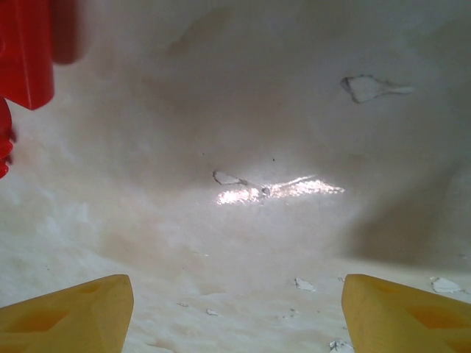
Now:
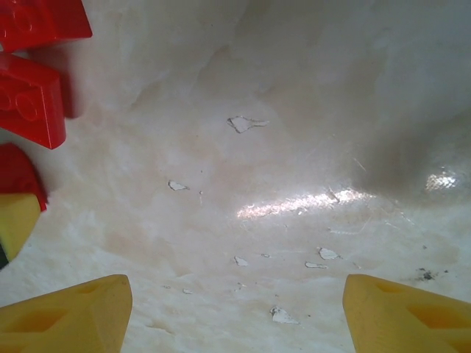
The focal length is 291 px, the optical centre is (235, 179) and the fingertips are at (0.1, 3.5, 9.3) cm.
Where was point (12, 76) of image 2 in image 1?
out of view
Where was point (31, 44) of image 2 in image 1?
out of view
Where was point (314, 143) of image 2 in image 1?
out of view
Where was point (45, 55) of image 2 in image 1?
out of view
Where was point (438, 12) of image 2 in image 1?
out of view
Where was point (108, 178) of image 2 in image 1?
[115, 160]
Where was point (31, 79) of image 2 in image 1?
out of view
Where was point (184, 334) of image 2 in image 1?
out of view
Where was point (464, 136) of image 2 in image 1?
out of view
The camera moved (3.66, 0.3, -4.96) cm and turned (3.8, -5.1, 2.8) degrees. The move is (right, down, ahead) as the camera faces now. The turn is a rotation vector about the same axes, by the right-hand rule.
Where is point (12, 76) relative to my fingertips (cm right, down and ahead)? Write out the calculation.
In image 1: out of view, so can't triangulate
Depth ≈ 12.7 cm
Right of the camera ≈ -9.9 cm
Down from the camera ≈ -4.6 cm
From the fingertips = (right, down, depth) - fingertips = (-9.9, -4.6, 12.7) - (0.1, 3.5, 9.3) = (-10.0, -8.1, 3.4) cm
Between the fingers? no
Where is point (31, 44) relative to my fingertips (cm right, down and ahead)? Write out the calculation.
In image 1: out of view, so can't triangulate
Depth ≈ 11.8 cm
Right of the camera ≈ -8.4 cm
Down from the camera ≈ -5.6 cm
From the fingertips = (right, down, depth) - fingertips = (-8.4, -5.6, 11.8) - (0.1, 3.5, 9.3) = (-8.5, -9.1, 2.5) cm
Between the fingers? no
